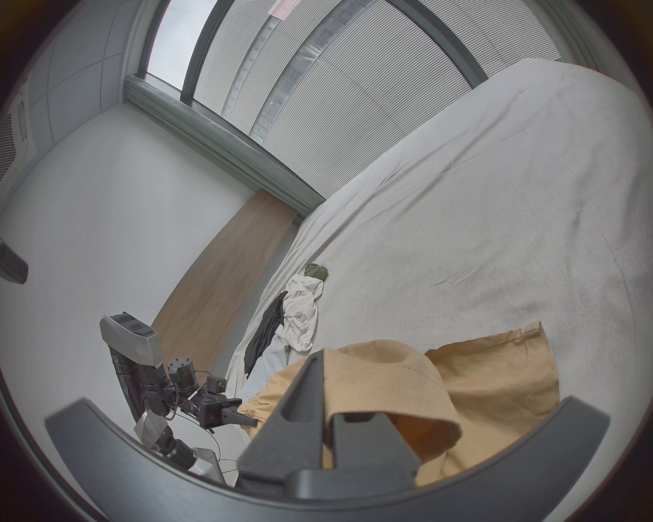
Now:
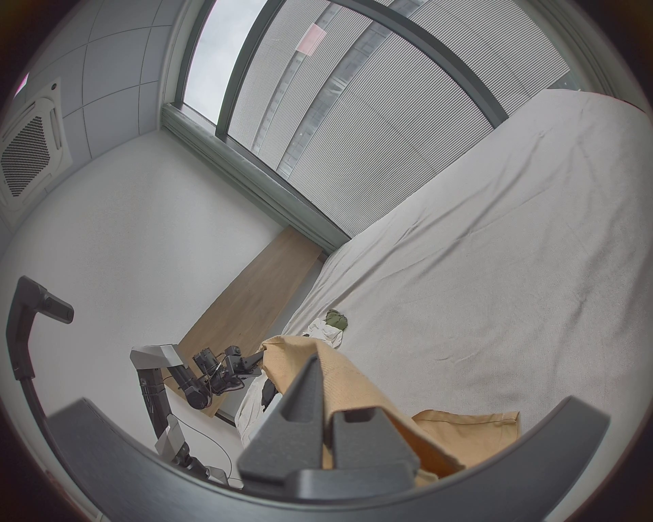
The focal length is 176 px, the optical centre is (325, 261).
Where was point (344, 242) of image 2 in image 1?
[319, 203]
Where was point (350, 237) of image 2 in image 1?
[325, 198]
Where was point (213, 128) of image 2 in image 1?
[178, 94]
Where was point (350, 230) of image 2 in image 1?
[325, 192]
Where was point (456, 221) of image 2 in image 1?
[436, 161]
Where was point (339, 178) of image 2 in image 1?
[313, 137]
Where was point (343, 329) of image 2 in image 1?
[323, 279]
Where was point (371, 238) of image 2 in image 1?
[348, 194]
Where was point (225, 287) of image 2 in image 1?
[198, 256]
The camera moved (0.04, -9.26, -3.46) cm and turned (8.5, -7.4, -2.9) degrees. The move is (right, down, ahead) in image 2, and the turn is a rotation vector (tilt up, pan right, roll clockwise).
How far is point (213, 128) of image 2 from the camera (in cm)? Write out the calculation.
Same point in image 1: (178, 94)
Lens distortion: too large to triangulate
Estimated depth ≈ 129.9 cm
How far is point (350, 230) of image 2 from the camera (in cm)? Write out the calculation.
Same point in image 1: (325, 192)
Lens distortion: small
Corrected for the turn = (325, 192) rotated by (-8.5, 7.4, 2.9) degrees = (350, 221)
Disparity in y = 221 - 230 = -9 px, too small to triangulate
Estimated depth ≈ 152.1 cm
